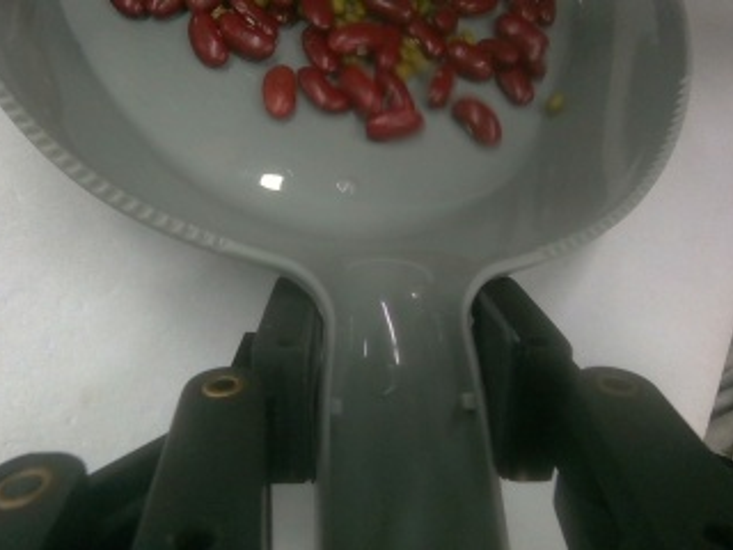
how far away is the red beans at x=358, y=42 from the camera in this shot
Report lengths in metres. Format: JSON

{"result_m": 0.130}

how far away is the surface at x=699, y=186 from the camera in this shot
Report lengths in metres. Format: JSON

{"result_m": 0.174}

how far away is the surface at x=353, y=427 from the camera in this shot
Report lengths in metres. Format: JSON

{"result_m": 0.073}

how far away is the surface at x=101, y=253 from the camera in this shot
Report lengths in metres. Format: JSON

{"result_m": 0.111}

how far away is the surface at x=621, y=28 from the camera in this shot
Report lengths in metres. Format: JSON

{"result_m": 0.146}

